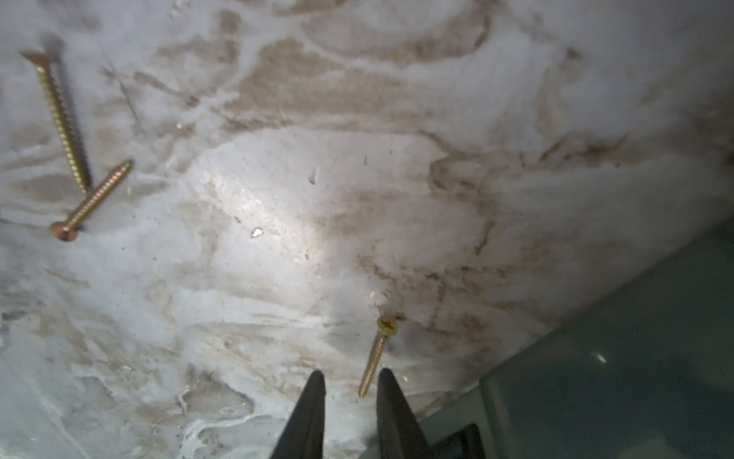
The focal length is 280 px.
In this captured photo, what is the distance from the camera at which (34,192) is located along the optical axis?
0.09 meters

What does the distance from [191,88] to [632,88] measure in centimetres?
10.9

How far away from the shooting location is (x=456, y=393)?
11.1cm

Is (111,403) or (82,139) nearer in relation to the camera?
(82,139)

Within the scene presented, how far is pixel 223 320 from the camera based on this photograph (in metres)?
0.11

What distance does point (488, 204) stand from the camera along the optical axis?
0.08 metres

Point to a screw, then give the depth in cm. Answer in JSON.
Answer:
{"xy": [377, 351], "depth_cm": 10.5}

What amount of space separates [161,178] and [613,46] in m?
0.12

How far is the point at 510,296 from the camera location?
9.2 cm

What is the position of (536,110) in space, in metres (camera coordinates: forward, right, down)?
(0.070, 0.041, -0.027)

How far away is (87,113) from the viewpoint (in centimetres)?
7.8

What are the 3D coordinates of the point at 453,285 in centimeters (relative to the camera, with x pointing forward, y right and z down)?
(9.2, 2.7, 1.7)

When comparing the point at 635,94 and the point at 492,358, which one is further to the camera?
the point at 492,358

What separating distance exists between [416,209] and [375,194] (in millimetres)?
13

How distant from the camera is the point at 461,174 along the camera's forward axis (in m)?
0.08

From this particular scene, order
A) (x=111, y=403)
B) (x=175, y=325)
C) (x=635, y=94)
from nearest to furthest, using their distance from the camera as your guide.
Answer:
(x=635, y=94) → (x=175, y=325) → (x=111, y=403)

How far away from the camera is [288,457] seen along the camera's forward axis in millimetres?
61

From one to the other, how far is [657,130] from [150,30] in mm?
128

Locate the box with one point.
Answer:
[628, 367]

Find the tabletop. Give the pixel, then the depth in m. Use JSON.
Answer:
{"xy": [348, 195], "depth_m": 0.083}
